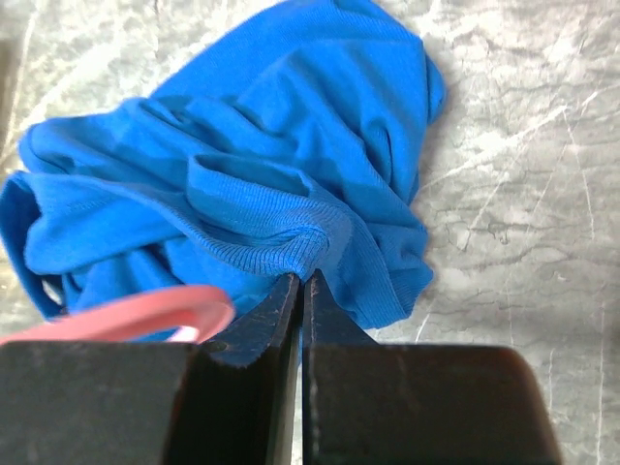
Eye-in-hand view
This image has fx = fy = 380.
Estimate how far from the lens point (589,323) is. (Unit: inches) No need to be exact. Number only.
8
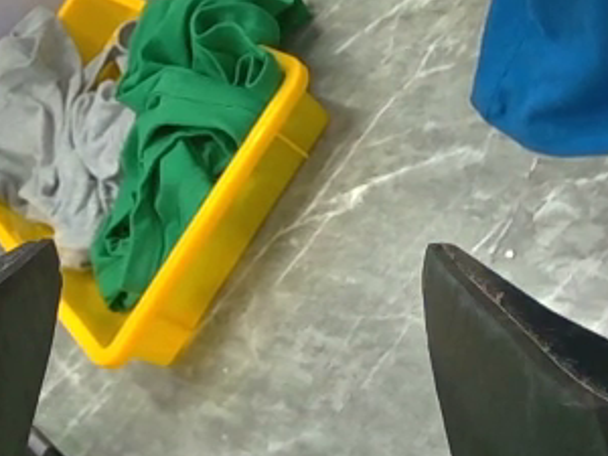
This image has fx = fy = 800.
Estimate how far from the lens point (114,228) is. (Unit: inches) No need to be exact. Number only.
25
